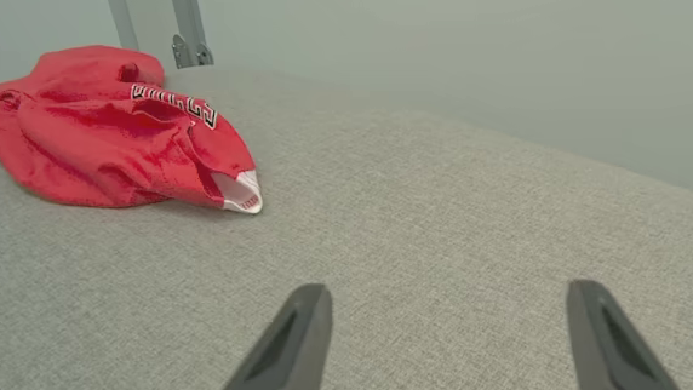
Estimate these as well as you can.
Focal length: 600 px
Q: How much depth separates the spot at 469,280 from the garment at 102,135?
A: about 9 centimetres
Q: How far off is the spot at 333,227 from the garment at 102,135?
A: about 15 centimetres
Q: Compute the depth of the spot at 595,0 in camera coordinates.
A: about 58 centimetres
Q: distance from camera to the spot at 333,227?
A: about 32 centimetres
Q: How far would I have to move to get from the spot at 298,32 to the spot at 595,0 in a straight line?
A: about 39 centimetres
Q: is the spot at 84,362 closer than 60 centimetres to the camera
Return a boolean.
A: true
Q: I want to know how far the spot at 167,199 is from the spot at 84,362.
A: about 12 centimetres
